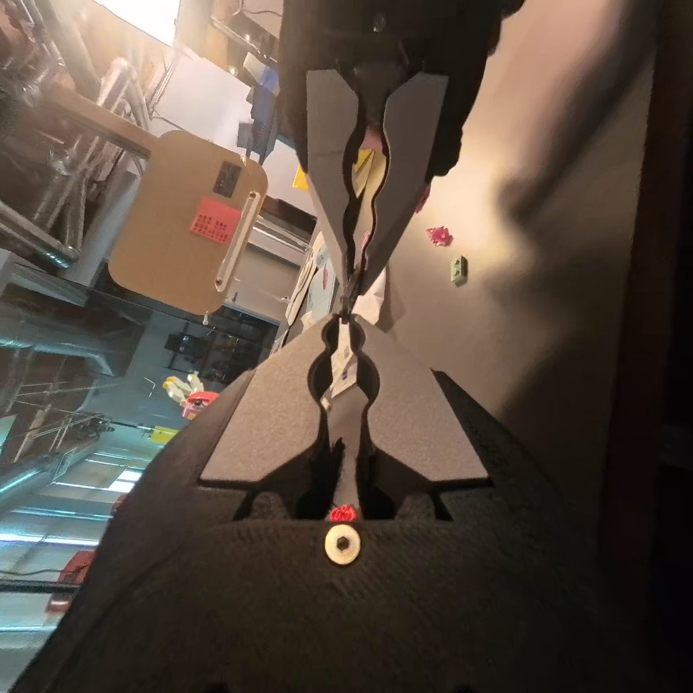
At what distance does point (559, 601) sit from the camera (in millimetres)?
44

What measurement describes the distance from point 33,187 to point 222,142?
2720mm

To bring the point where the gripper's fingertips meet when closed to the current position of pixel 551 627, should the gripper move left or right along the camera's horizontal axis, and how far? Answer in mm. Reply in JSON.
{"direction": "right", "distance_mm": 29}

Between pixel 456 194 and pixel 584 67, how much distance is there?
85mm

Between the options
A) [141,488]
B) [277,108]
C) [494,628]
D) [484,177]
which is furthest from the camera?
[277,108]

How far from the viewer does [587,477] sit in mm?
91

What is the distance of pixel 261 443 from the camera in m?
0.072

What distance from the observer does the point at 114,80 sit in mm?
2684

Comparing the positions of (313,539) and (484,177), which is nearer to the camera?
(313,539)

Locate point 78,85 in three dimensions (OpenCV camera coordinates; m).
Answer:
(-2.414, -2.356, 2.619)

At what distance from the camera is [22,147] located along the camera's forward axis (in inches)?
96.21

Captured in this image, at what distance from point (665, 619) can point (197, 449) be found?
4.65 inches

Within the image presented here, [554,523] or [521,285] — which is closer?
[554,523]

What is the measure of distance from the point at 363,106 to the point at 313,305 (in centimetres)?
36.2

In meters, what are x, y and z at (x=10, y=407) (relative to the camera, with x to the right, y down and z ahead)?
(-3.943, 0.718, 3.410)

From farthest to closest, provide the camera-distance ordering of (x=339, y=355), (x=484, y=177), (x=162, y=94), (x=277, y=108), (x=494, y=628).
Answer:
1. (x=162, y=94)
2. (x=277, y=108)
3. (x=339, y=355)
4. (x=484, y=177)
5. (x=494, y=628)

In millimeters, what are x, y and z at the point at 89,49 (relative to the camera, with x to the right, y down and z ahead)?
(-2394, -2764, 2707)

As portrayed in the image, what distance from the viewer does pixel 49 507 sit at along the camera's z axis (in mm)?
4607

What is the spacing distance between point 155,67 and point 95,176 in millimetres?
1784

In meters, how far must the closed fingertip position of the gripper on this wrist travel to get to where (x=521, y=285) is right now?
0.085

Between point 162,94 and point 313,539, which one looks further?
point 162,94

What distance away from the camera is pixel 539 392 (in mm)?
113

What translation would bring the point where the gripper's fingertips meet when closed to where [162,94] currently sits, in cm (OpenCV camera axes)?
(-276.0, -377.1, 422.0)

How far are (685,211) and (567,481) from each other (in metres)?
0.094

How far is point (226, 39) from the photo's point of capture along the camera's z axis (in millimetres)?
4954

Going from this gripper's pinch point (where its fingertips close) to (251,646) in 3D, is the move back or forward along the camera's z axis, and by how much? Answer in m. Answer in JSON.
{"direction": "back", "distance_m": 0.112}

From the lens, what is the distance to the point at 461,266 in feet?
0.583
